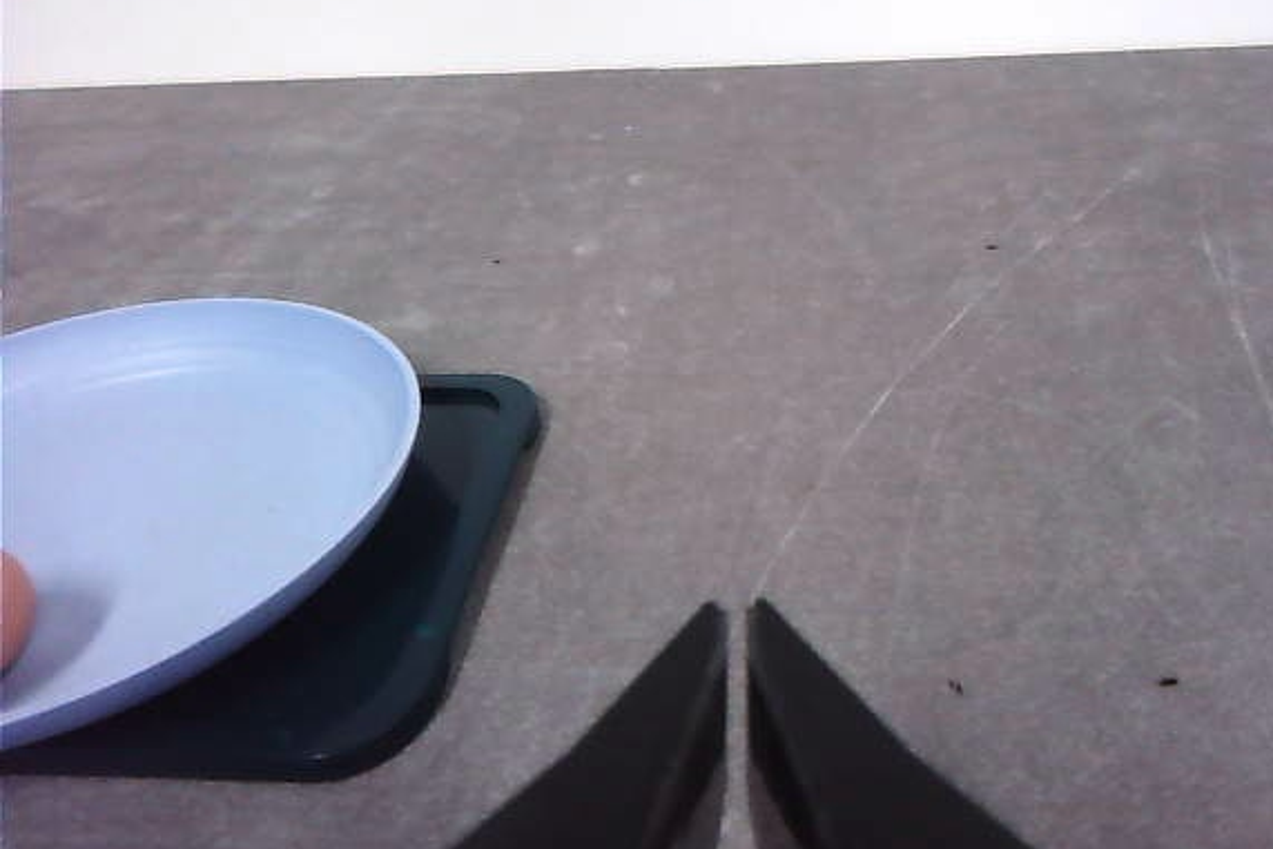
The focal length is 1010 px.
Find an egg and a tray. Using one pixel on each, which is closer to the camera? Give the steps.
Egg: pixel (12, 618), depth ≈ 25.0 cm
Tray: pixel (435, 549), depth ≈ 29.6 cm
Compare the depths: 25.0 < 29.6
Closer: egg
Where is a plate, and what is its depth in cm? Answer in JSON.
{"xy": [201, 460], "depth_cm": 32.9}
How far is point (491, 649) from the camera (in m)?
0.271
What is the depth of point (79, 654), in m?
0.264
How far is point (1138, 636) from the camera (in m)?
0.266
